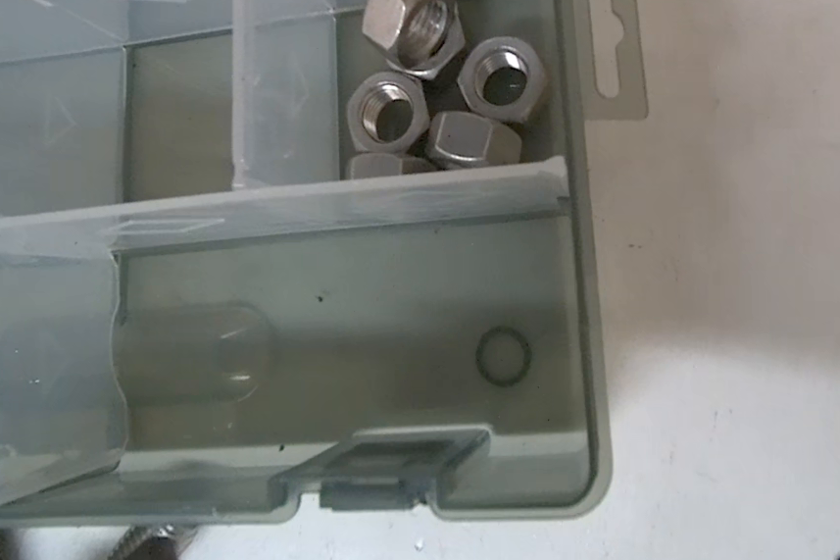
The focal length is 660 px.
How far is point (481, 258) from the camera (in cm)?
19.0
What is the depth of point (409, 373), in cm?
19.0
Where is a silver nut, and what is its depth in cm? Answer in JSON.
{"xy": [472, 138], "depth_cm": 17.4}
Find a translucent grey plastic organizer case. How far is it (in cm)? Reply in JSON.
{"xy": [34, 281], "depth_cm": 17.5}
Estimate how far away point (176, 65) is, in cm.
21.4
